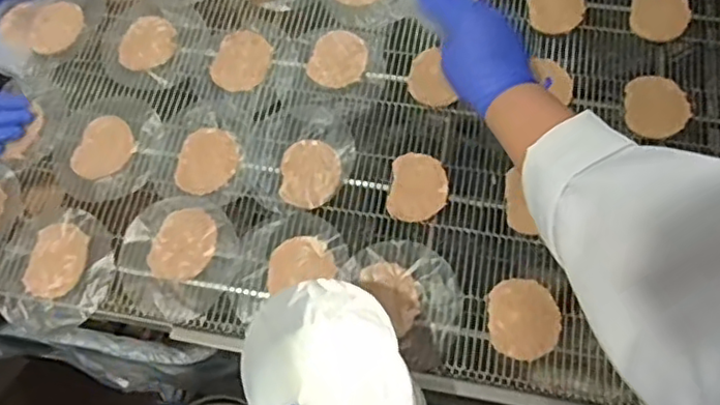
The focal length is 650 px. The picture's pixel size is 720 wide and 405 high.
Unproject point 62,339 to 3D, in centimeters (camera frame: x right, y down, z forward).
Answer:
(-33.5, 15.2, 75.0)

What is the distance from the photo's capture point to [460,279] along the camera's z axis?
2.047 ft

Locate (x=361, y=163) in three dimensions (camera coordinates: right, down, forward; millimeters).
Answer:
(2, -42, 672)

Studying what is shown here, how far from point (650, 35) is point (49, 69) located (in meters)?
0.685

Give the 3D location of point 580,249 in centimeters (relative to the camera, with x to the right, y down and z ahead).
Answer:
(14.7, 3.0, 43.3)

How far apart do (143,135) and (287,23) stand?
8.05 inches

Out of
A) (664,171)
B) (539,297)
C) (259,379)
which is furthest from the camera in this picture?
(539,297)

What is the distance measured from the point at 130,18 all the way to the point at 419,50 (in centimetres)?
34.4

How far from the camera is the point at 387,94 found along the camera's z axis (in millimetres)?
700

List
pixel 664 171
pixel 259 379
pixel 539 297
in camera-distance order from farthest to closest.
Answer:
1. pixel 539 297
2. pixel 259 379
3. pixel 664 171

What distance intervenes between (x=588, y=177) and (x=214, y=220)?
1.216 ft

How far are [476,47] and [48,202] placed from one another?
18.18 inches

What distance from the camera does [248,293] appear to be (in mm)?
638

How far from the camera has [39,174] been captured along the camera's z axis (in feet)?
2.270

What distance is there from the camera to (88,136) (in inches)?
27.34

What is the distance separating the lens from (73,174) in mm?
684

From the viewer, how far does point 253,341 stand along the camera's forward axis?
51.2cm

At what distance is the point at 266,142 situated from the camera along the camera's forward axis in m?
0.690

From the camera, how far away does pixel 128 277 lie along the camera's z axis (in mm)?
644

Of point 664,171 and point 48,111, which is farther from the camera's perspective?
point 48,111

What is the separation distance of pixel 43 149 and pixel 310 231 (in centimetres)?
31.0

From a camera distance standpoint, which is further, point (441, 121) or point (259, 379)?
point (441, 121)

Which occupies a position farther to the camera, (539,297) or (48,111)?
(48,111)
